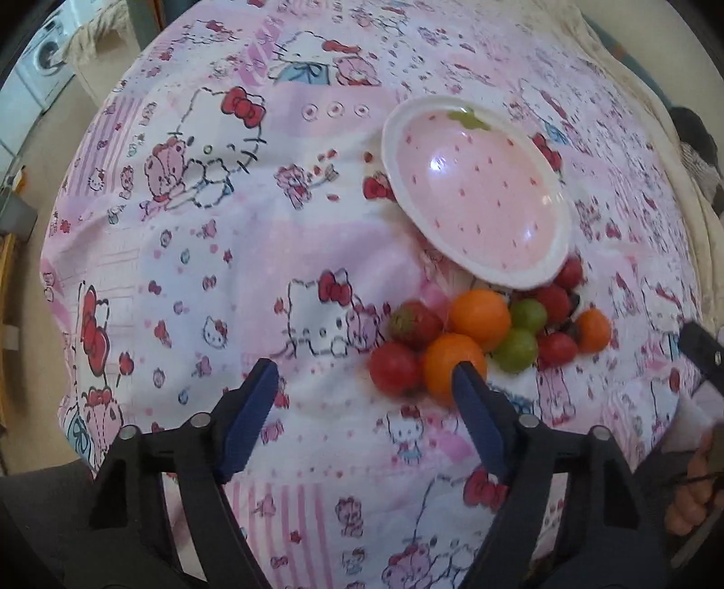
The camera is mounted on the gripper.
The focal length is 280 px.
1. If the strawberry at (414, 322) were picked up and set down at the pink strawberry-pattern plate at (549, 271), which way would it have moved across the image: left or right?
right
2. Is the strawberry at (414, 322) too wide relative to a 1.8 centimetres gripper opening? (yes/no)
yes
